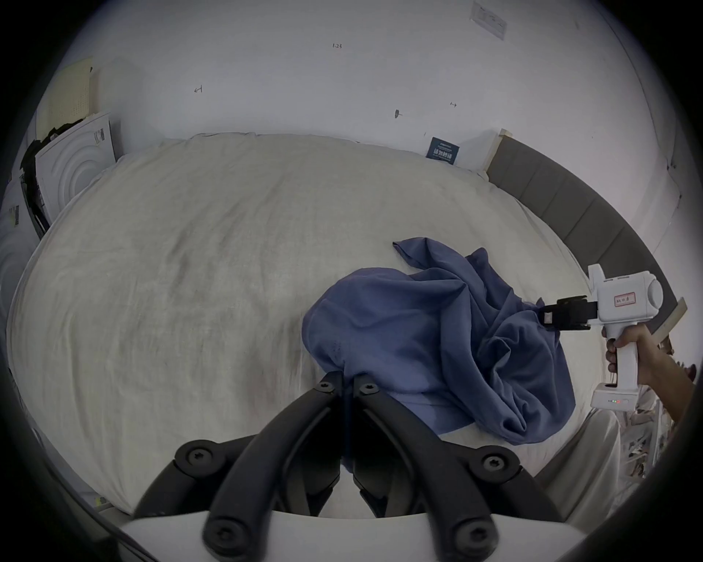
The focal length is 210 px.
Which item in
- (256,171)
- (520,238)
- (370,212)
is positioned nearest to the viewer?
(370,212)

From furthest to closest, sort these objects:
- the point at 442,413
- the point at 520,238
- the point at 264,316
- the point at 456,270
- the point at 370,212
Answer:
1. the point at 520,238
2. the point at 370,212
3. the point at 456,270
4. the point at 264,316
5. the point at 442,413

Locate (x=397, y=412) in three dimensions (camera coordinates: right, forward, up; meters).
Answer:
(0.017, 0.068, -0.050)

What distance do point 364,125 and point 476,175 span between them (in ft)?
2.060

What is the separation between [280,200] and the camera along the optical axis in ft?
1.084

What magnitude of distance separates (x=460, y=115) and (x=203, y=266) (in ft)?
4.102

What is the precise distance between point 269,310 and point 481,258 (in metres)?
0.317

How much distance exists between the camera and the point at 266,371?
0.543 ft

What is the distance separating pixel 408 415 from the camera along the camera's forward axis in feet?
0.218

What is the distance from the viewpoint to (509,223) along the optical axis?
50.9cm

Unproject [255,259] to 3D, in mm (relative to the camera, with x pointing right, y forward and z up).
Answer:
(-120, 241, 28)

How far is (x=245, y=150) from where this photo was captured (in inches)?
19.92

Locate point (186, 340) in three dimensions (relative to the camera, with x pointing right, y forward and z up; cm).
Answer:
(-16.3, 15.9, -5.8)

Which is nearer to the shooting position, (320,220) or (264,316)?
(264,316)

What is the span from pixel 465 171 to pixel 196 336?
1.228 meters

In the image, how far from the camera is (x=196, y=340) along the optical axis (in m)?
0.162

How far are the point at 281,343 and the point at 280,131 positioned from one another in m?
1.013

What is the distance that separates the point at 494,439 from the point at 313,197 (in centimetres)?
44.9

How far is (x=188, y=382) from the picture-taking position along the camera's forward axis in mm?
136

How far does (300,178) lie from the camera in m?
0.401

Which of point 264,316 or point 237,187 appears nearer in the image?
point 264,316

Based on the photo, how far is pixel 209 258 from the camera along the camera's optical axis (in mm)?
225

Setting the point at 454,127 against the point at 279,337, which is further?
the point at 454,127
